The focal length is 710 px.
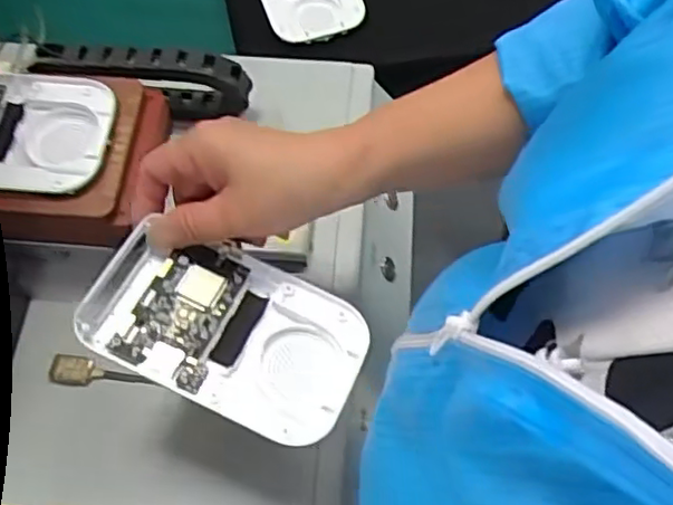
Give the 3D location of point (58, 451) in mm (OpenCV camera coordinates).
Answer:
(-200, 144, 515)

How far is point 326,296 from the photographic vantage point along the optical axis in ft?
1.495

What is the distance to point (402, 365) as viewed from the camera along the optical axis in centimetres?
33.3

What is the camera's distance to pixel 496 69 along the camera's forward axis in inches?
16.17

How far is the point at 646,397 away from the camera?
188mm

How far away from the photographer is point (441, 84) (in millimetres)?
417

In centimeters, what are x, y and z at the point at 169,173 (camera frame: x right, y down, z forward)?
(-10.5, -4.9, 44.7)

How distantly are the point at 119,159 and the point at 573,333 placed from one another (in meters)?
0.406

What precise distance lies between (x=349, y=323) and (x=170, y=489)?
0.174 metres

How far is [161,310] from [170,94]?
1.032ft

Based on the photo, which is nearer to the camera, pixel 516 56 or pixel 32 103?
pixel 516 56

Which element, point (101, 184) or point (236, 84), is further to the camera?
point (236, 84)

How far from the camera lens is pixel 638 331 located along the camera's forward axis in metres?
0.200

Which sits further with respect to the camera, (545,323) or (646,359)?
(545,323)

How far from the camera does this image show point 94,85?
57.0 centimetres

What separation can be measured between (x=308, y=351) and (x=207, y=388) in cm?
6.5

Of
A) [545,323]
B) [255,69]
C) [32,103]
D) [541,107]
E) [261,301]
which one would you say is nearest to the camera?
[545,323]

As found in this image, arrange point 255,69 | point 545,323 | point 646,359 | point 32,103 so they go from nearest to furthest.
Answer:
point 646,359
point 545,323
point 32,103
point 255,69

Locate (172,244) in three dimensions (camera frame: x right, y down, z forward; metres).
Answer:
(-0.105, -0.005, 0.457)

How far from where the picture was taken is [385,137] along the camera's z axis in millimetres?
406

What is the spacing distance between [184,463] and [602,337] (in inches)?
13.85

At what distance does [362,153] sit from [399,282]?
0.756 ft

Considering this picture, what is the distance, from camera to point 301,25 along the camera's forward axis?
82.1 cm
